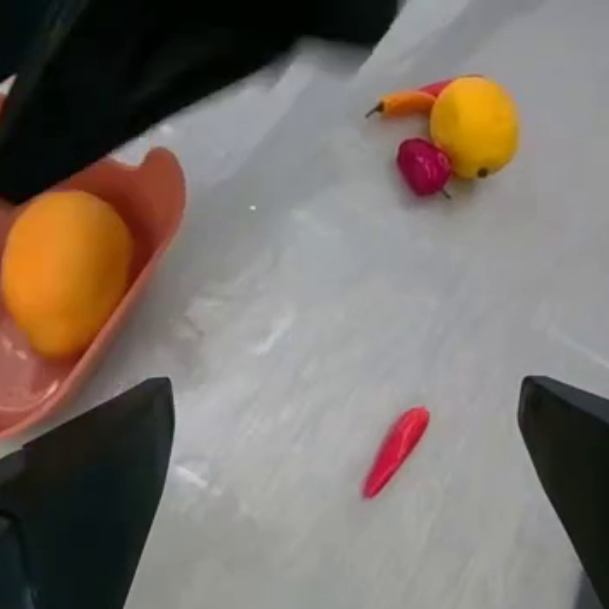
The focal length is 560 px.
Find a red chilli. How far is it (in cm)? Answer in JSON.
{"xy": [405, 431], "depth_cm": 29.3}
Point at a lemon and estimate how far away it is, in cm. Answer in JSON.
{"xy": [474, 114], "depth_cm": 33.8}
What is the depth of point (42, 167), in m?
0.134
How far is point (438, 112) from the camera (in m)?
0.355
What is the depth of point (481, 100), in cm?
33.9
